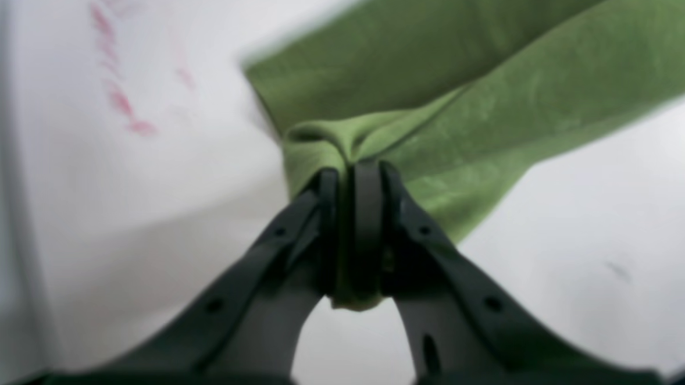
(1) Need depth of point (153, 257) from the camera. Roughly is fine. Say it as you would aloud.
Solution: Thirty-three centimetres.
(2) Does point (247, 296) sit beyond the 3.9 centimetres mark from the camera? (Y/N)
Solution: Y.
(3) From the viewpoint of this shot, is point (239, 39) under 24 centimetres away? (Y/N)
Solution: N.
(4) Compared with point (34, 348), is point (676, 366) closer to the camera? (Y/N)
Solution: Y.
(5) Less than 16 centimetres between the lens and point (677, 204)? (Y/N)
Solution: N.
